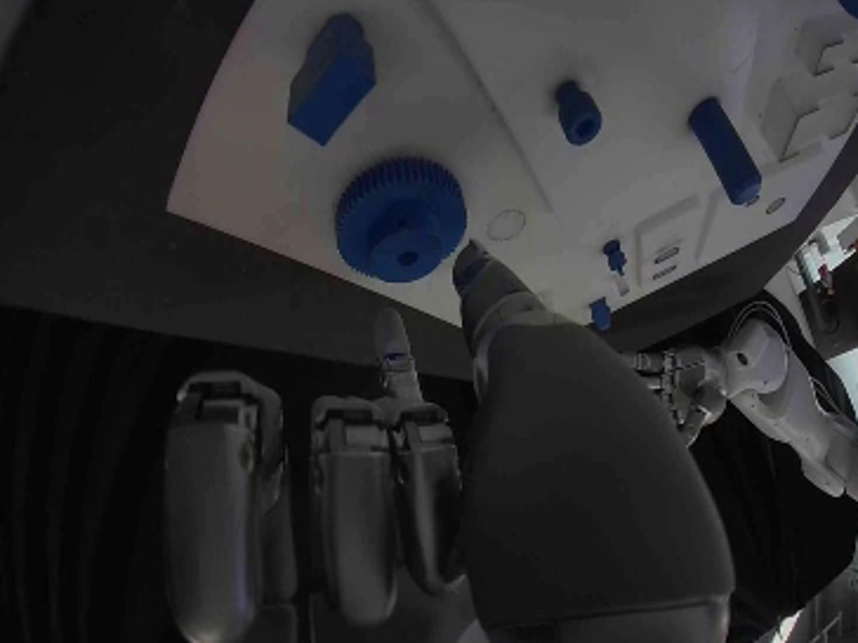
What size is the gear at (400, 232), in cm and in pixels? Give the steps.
Real size ≈ 4.7 cm
Edge pixels: (400, 158), (400, 281)
Size in the image = 281 - 158 = 123 px
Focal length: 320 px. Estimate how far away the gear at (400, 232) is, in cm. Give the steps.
Distance = focal length × real size / size in the image = 320 × 4.7 / 123 = 12.2 cm
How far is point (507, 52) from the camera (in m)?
0.07
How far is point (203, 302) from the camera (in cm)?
14.8
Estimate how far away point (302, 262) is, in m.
0.15
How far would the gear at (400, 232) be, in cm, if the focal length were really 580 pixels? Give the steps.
Distance = focal length × real size / size in the image = 580 × 4.7 / 123 = 22.2 cm
